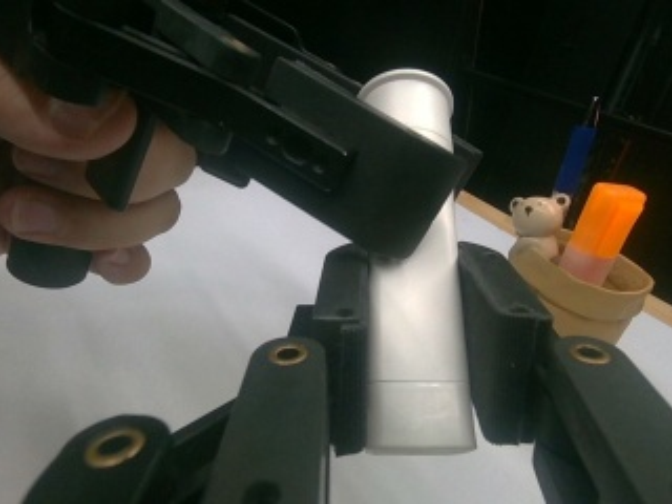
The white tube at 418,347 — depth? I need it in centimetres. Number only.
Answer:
7.9
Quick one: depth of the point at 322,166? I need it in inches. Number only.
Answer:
3.5
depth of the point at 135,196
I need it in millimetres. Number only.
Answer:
136
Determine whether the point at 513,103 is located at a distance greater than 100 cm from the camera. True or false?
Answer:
True
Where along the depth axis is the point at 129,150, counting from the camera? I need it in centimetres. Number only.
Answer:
11.0
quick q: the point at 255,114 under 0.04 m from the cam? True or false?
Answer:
False
